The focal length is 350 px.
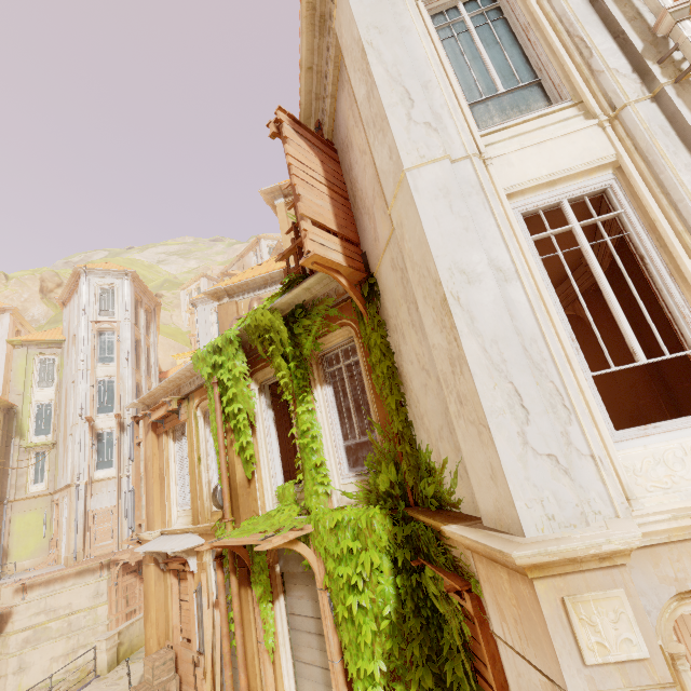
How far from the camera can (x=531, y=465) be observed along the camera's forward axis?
9.64ft

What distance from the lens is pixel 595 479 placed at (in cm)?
290

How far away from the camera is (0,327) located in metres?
31.9

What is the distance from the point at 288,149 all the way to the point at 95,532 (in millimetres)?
26684

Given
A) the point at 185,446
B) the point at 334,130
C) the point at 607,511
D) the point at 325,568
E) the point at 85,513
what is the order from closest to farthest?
the point at 607,511 < the point at 325,568 < the point at 334,130 < the point at 185,446 < the point at 85,513

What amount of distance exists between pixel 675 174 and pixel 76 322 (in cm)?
3485

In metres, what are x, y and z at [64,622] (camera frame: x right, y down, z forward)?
(-15.05, 14.82, 18.48)

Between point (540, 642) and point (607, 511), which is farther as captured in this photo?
point (607, 511)

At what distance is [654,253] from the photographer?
11.6 ft

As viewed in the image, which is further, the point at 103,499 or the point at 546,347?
the point at 103,499

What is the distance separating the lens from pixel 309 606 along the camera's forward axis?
23.3ft

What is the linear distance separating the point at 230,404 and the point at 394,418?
15.7ft

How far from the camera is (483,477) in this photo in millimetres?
3322

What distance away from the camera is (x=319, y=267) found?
5.73 meters

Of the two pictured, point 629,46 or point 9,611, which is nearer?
point 629,46

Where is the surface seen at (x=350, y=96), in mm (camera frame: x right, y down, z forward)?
(86, -4392, 6098)

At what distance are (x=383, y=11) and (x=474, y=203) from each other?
330 centimetres

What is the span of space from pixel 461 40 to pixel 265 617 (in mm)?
10887

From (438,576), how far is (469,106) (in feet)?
20.7

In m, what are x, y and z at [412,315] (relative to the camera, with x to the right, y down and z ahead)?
(0.94, -0.41, 4.79)

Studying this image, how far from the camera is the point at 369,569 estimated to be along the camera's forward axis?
549 cm

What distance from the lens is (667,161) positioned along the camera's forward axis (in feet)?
11.4

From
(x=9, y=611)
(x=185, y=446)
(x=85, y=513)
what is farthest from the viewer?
(x=85, y=513)
